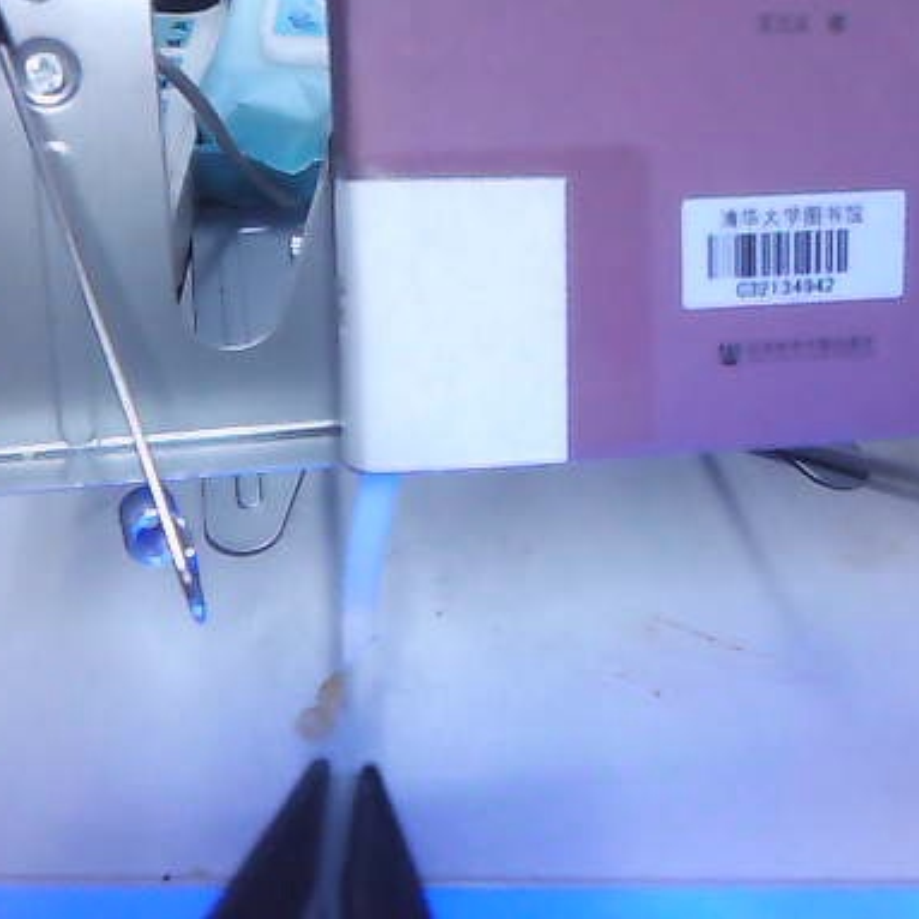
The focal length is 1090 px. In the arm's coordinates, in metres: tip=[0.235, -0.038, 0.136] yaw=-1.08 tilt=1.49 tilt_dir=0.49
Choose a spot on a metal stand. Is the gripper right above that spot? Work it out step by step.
Metal stand: at (20, 128)
Where the gripper would land: below the image
Gap right in the image ~ -0.058 m
Gap up in the image ~ 0.100 m
Image right, in the arm's axes = (cos(yaw), sin(yaw)) = (cos(-1.08), sin(-1.08)) = (0.471, -0.882)
Image up, in the arm's axes = (-sin(yaw), cos(yaw)) = (0.882, 0.471)
Move = gap right * image right + gap up * image up = -0.058 * (0.471, -0.882) + 0.100 * (0.882, 0.471) = (0.061, 0.098) m
Goal = tip + move = (0.235, -0.038) + (0.061, 0.098) = (0.296, 0.060) m
Distance to move = sqrt(0.061**2 + 0.098**2) = 0.115 m
Lined up (within 0.02 m)? 0.115 >= 0.02, so no
